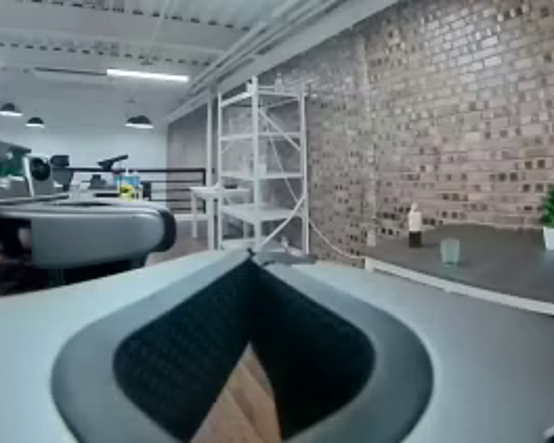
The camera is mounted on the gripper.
> Does the camera see pixel (194, 160) at a greater distance than pixel (424, 108)?
Yes
> Compute the depth of pixel (361, 240) in camera coordinates. (Unit: feet)
About 9.2 ft
> Of the two, pixel (410, 248) and pixel (406, 99), which one is farther back?
Pixel (406, 99)
